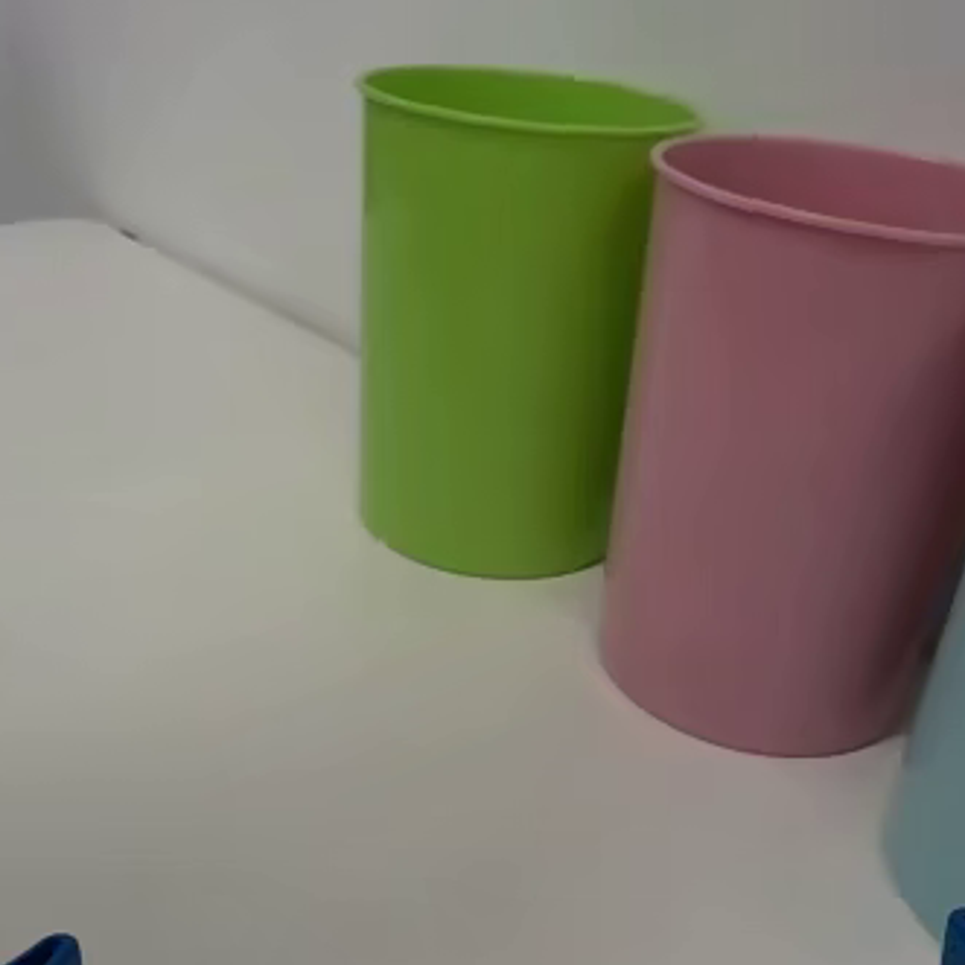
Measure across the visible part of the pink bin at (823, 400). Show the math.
True size ≈ 26.5 cm
Edges: (797, 753), (872, 151)
Apparent size = √((872 - 797)² + (753 - 151)²) = 607 px
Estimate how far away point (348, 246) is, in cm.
81.6
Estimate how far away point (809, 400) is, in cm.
40.5
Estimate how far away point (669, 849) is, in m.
0.436
